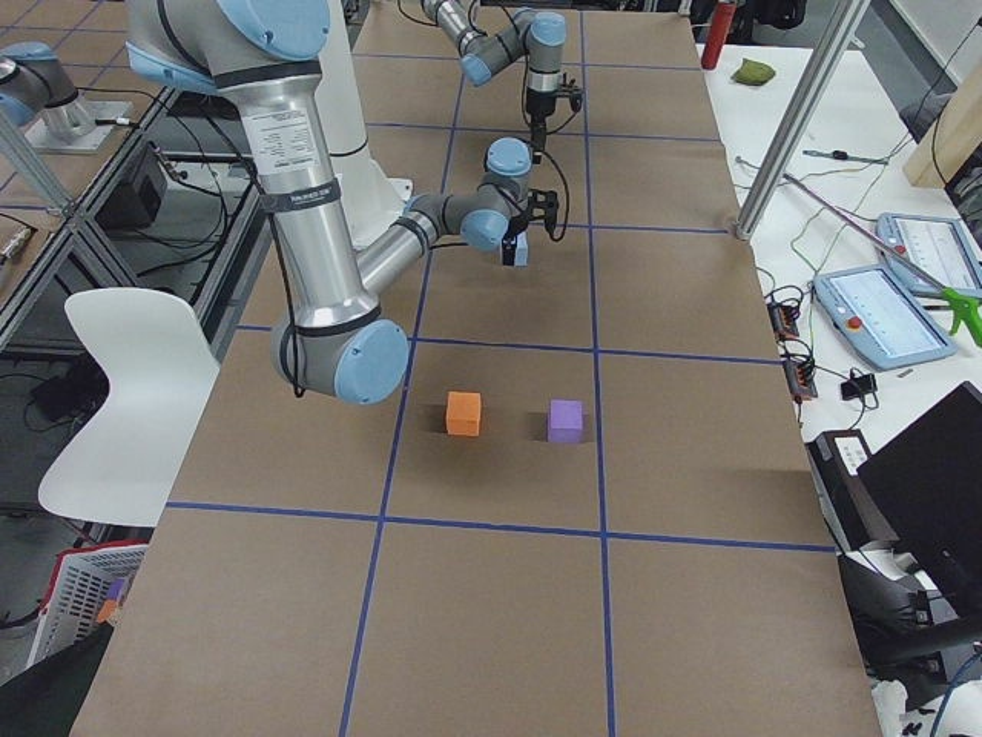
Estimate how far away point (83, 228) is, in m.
1.574
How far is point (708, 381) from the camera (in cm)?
118.9
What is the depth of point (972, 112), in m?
1.523
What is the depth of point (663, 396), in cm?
116.6
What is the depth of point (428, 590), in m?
0.948
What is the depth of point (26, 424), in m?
1.943
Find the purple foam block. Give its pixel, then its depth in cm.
(566, 415), 107.1 cm
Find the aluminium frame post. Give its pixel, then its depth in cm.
(835, 43), 103.9 cm
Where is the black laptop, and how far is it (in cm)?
(925, 485), 87.4 cm
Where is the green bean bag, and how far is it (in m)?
(751, 72), 2.037 m
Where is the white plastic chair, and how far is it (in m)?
(155, 350), 1.535 m
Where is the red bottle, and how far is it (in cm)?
(721, 22), 197.0 cm
